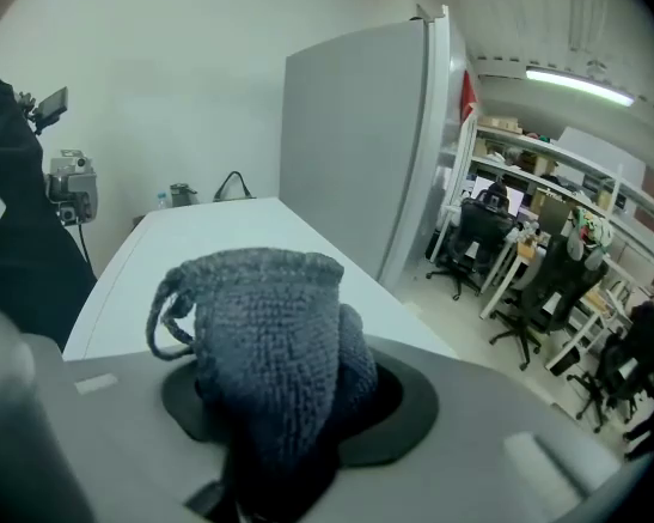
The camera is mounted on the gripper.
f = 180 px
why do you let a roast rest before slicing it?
so the juices stay in the meat
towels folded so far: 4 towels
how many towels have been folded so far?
4 towels have been folded so far.
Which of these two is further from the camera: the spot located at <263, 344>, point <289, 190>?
point <289, 190>
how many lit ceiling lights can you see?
there's one lit ceiling light.
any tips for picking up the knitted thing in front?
pinch a fold gently and lift slowly
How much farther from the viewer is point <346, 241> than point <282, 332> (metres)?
0.526 m
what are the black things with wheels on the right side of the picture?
those are office chairs.
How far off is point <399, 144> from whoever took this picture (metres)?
0.362 m
